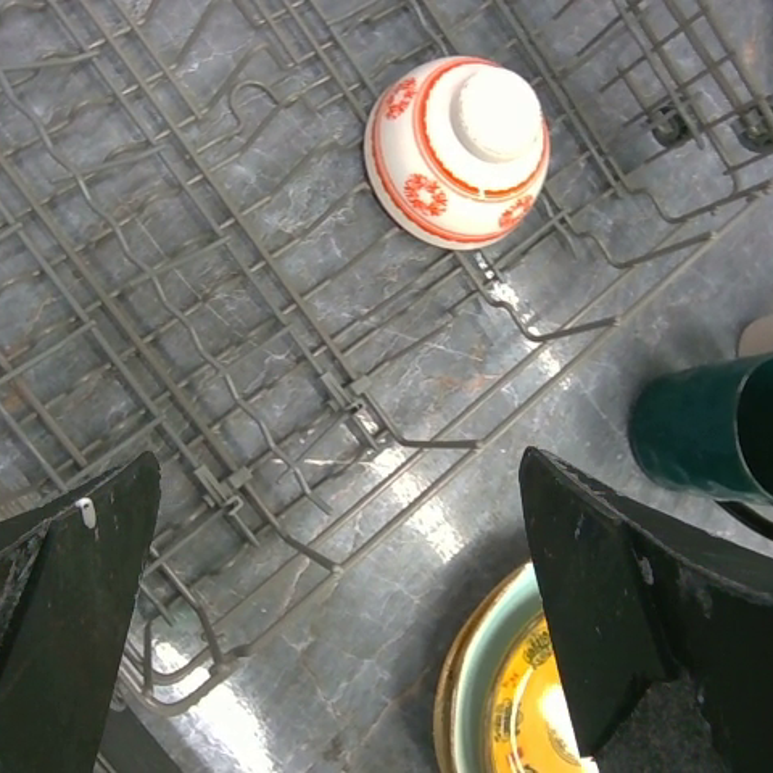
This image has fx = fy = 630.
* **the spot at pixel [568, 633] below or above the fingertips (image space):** below
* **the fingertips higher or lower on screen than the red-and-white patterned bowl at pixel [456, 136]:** lower
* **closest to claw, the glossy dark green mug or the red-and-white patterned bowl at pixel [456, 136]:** the red-and-white patterned bowl
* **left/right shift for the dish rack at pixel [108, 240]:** 4.8 inches to the left
